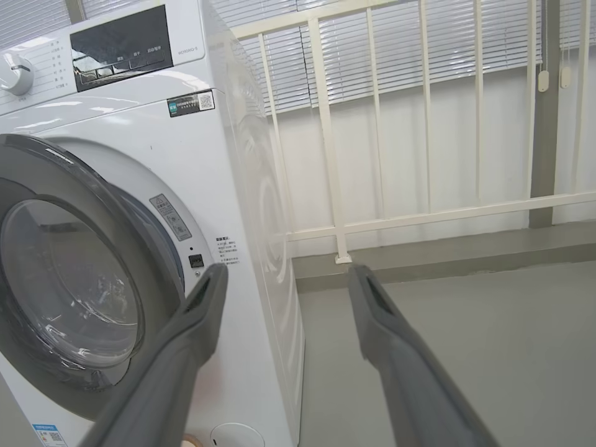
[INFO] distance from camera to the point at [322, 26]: 125.2 centimetres
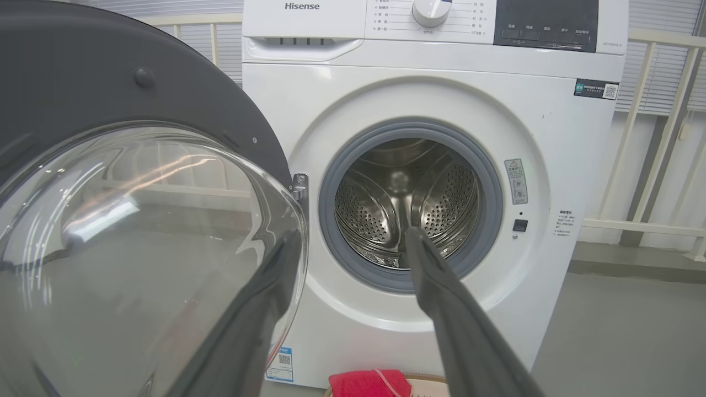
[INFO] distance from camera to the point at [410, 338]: 55.2 centimetres
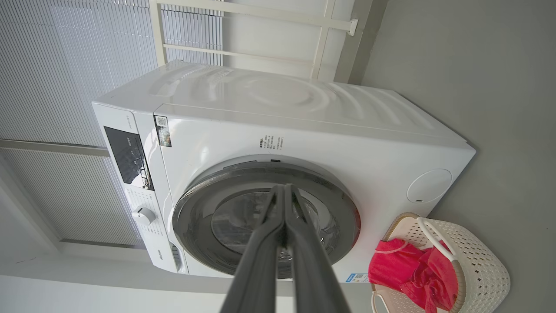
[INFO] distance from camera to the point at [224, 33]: 120.8 centimetres
